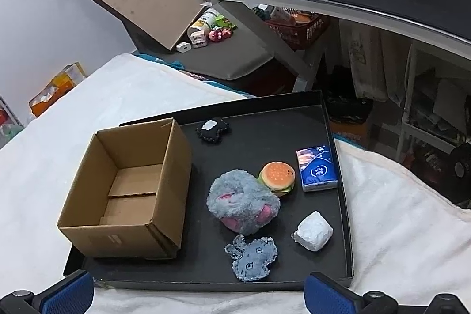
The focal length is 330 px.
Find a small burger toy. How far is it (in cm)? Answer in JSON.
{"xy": [278, 178], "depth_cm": 45.7}
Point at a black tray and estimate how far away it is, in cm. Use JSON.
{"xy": [277, 131], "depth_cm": 55.7}
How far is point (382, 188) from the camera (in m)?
0.42
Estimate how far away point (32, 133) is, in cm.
87.5
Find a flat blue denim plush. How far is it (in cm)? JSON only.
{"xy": [252, 259], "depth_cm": 41.2}
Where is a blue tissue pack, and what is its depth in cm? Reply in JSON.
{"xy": [316, 168], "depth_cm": 45.8}
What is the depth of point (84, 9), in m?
1.61
